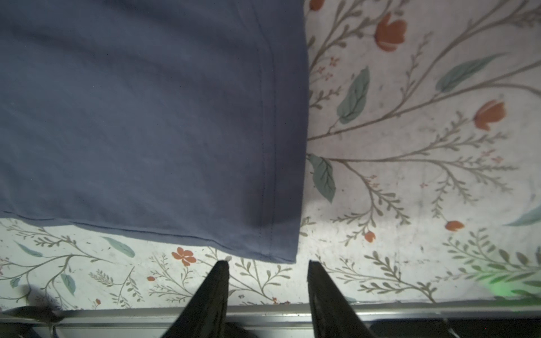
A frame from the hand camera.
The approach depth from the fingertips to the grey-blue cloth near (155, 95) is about 3.7cm.
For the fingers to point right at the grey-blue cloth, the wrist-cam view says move up.
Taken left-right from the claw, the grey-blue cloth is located 5.8cm left.
